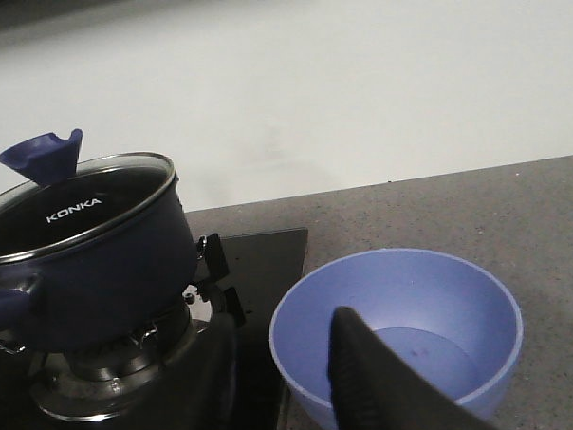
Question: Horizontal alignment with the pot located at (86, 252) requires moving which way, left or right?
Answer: left

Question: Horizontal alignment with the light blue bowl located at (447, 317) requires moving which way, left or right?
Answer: right

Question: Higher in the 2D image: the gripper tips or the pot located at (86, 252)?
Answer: the pot located at (86, 252)

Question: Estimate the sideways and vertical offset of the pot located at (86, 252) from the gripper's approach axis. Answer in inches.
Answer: 5.0 inches to the left, 2.2 inches down

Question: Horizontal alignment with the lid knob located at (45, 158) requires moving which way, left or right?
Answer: left

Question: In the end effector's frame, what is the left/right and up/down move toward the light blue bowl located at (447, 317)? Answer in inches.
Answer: 4.8 inches to the right, 4.6 inches down

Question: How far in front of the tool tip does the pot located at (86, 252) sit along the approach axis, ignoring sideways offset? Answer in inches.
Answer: 7.1 inches

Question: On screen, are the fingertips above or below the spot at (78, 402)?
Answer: above

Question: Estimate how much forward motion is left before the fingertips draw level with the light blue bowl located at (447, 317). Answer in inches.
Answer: 7.6 inches

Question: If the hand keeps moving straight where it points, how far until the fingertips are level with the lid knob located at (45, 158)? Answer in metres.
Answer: 0.246 metres

